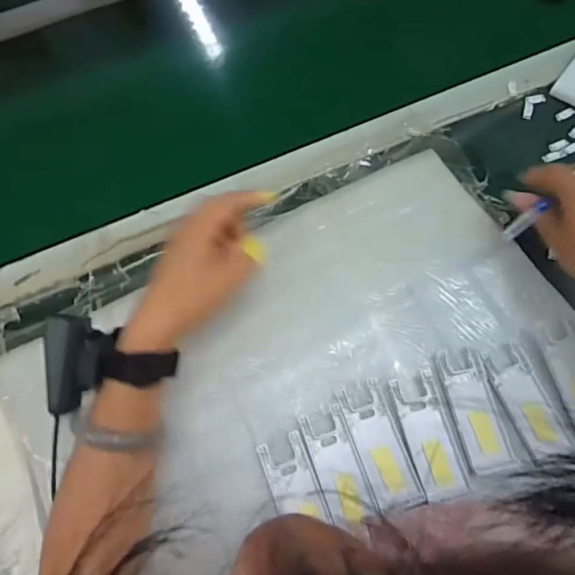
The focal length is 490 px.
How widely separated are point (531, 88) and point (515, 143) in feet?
0.24

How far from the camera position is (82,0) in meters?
0.63

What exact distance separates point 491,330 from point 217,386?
10.33 inches

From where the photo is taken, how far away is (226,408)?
0.46m

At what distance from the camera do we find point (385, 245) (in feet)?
1.62

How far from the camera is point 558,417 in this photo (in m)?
0.44

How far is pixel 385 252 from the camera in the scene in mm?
491

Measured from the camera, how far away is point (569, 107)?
55.1 cm

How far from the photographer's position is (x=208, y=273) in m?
0.39

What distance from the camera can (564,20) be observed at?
56.6 cm

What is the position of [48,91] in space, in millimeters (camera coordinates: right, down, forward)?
(-518, -426, 1050)

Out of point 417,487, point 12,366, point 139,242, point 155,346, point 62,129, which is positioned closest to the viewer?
point 155,346

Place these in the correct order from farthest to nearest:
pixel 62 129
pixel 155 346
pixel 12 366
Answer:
pixel 62 129, pixel 12 366, pixel 155 346

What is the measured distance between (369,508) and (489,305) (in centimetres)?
21.5

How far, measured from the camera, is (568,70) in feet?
1.82

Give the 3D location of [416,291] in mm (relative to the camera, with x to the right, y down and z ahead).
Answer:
(127, 3, 483)

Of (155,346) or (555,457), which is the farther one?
(555,457)

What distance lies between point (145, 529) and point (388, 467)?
200 mm

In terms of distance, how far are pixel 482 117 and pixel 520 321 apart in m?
0.24

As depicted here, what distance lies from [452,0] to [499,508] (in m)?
0.58

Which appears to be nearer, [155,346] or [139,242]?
[155,346]

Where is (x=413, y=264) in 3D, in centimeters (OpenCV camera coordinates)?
(12.6, -2.3, 48.9)

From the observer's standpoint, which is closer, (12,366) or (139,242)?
(12,366)
